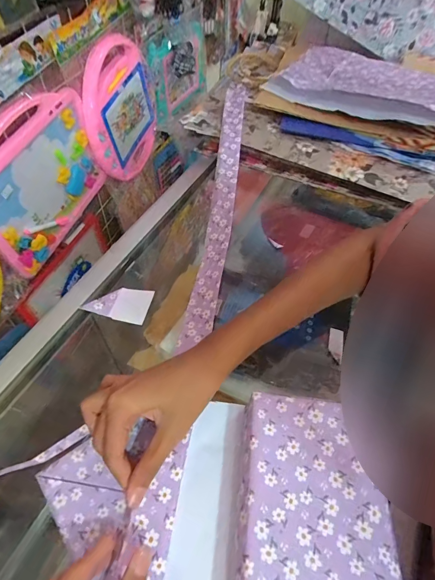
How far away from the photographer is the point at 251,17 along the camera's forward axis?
1.831m

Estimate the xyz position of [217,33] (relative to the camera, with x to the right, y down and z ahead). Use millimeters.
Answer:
(-1, -1172, 1557)

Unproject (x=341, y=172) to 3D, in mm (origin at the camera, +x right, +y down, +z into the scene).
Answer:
(173, -164, 474)

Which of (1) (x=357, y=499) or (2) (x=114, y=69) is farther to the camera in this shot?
(2) (x=114, y=69)

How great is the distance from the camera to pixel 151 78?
0.808 m

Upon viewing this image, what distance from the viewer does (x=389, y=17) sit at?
62.8cm

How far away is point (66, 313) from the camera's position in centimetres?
54.2

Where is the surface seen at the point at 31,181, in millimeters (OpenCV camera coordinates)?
(-315, -184, 578)

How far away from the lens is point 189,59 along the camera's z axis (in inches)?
35.42

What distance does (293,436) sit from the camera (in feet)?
0.849

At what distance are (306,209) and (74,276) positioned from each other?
52.6cm

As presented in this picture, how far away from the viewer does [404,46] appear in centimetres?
63.7

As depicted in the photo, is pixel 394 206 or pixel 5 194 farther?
pixel 5 194

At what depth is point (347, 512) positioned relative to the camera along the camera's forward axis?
0.229 meters

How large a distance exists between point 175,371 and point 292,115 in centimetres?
45.4

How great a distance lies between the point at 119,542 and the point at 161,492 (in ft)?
0.144

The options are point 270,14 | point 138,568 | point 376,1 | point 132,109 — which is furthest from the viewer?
point 270,14

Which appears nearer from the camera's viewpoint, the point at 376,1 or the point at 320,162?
the point at 320,162

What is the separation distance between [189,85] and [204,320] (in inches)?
34.68

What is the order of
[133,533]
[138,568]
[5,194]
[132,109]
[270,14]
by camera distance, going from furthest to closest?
1. [270,14]
2. [132,109]
3. [5,194]
4. [133,533]
5. [138,568]

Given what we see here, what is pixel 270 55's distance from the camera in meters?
0.644

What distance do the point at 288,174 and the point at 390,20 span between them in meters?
0.406

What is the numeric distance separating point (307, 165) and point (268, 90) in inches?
6.88
